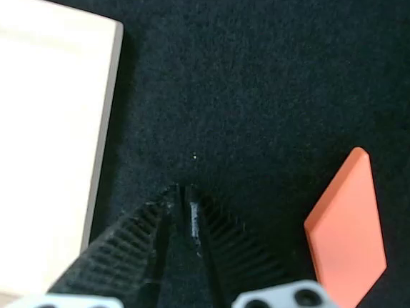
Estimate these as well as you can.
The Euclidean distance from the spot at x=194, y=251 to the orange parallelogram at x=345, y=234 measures 2 inches.
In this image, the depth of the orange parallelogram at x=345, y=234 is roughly 4 inches.
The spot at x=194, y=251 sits 5 inches from the camera.
